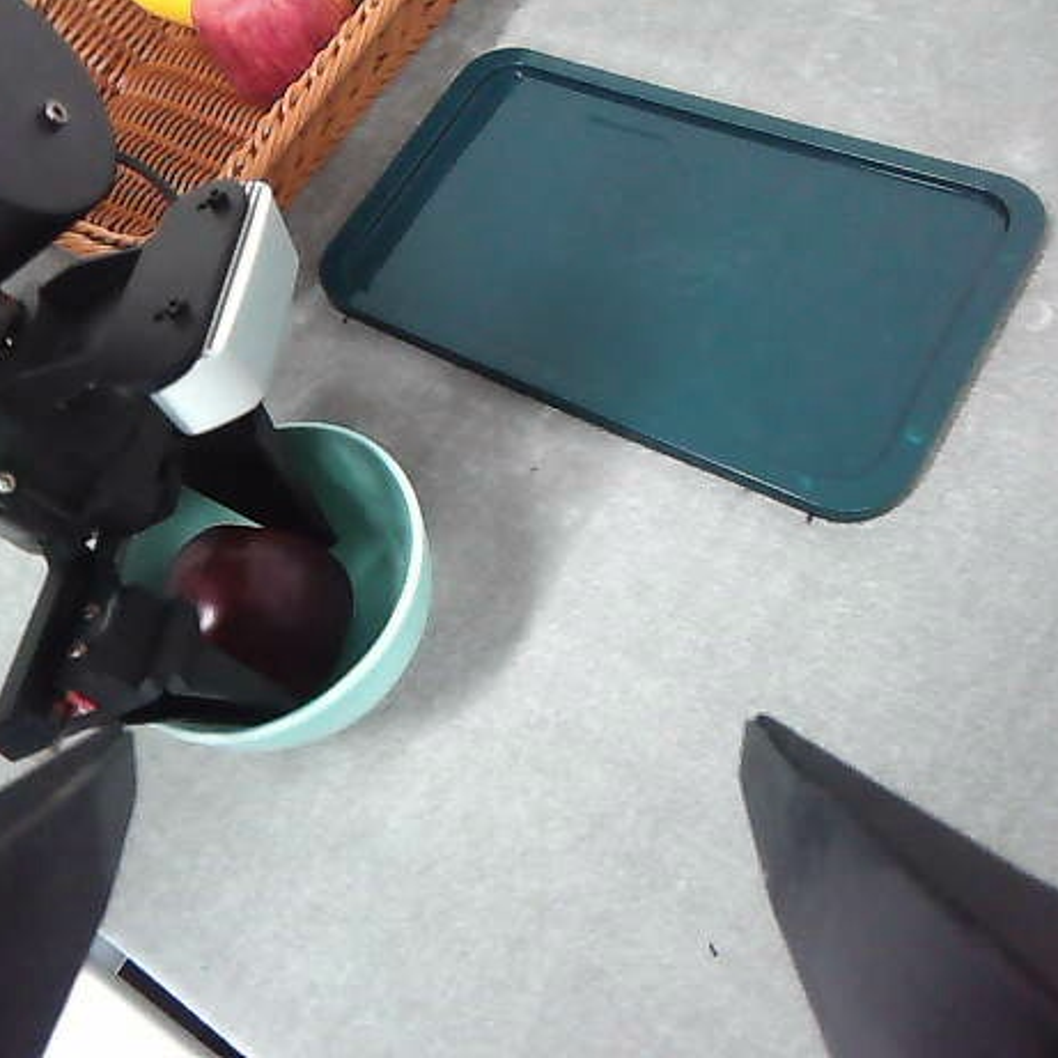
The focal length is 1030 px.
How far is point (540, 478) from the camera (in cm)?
40.6
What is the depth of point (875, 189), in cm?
42.7
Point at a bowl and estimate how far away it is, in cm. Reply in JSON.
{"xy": [391, 533], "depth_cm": 36.9}
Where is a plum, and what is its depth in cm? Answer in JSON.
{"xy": [262, 602], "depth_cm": 32.4}
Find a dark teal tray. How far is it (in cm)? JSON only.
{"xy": [696, 267], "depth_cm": 43.1}
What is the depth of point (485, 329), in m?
0.44
